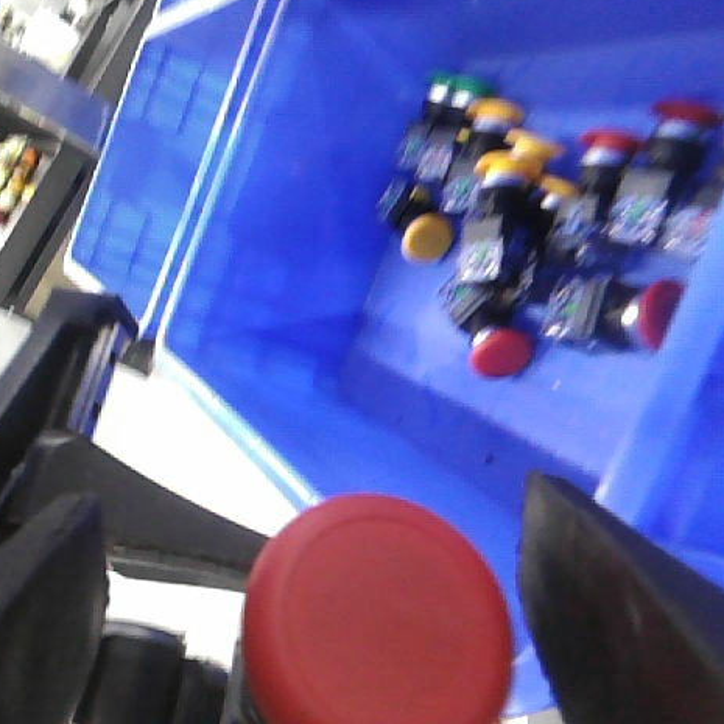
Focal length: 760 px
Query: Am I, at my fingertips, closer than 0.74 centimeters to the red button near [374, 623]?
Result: nope
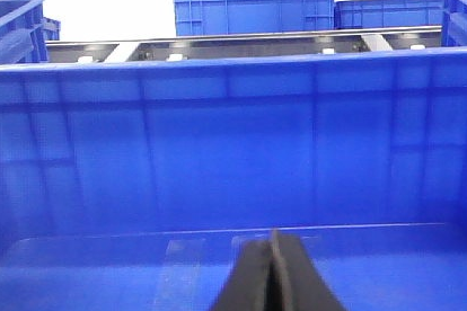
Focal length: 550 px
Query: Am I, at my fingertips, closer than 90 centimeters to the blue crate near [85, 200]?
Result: yep
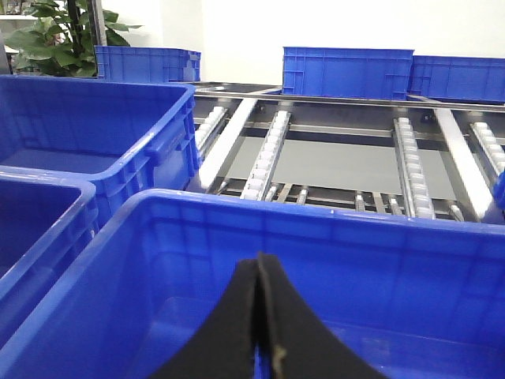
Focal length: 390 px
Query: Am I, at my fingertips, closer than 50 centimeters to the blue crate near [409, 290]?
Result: yep
